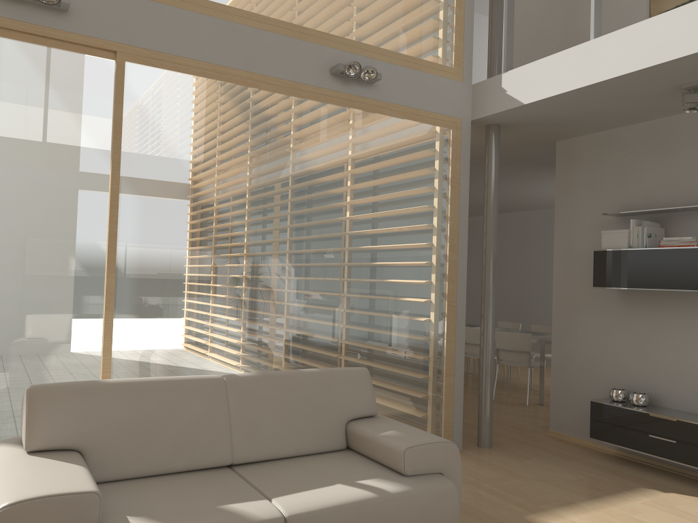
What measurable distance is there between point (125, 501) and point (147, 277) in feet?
4.99

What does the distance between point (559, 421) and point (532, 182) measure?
138 inches

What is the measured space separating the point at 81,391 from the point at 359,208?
235 cm

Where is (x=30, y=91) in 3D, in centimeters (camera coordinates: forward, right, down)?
(334, -176, -94)

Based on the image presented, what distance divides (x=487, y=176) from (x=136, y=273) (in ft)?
9.65

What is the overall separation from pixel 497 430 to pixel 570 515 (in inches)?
79.8

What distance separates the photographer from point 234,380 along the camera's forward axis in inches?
121

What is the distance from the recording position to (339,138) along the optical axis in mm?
4340

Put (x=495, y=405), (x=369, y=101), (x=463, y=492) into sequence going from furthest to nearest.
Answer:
1. (x=495, y=405)
2. (x=369, y=101)
3. (x=463, y=492)

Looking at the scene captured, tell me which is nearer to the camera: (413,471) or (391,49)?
(413,471)

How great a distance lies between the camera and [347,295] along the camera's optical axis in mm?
4364

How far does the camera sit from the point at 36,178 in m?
3.35

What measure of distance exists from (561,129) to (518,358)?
9.40ft

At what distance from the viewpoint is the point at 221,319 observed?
3.87 metres

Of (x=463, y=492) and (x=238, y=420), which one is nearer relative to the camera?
(x=238, y=420)

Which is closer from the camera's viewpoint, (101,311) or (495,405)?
(101,311)

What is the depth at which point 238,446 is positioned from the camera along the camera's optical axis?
294 centimetres

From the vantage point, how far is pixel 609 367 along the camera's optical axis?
503cm

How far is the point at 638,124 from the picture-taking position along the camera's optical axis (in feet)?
16.1

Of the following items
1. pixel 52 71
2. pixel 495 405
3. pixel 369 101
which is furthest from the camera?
pixel 495 405

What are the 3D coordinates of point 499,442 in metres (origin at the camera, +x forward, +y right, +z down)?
(5.19, 1.30, 1.55)

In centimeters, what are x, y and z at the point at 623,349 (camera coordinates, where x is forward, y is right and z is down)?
(493, 224, 72)

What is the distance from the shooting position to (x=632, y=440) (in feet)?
14.8
